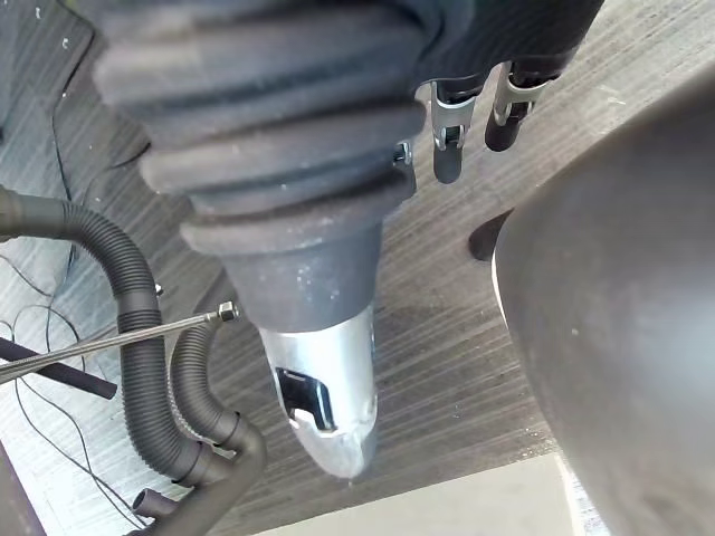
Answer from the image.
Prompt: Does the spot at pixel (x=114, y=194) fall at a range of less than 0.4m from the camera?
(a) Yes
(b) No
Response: b

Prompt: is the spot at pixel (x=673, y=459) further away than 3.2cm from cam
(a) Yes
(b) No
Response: a

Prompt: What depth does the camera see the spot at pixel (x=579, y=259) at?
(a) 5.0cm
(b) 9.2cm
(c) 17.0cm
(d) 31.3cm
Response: b

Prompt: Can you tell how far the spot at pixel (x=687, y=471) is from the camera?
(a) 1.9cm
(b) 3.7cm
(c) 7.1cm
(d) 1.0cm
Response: c

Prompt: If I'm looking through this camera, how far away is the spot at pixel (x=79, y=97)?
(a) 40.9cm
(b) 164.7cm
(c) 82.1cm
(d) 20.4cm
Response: c

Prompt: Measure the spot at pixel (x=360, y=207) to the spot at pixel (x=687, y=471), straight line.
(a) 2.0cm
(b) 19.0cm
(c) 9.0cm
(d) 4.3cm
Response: c

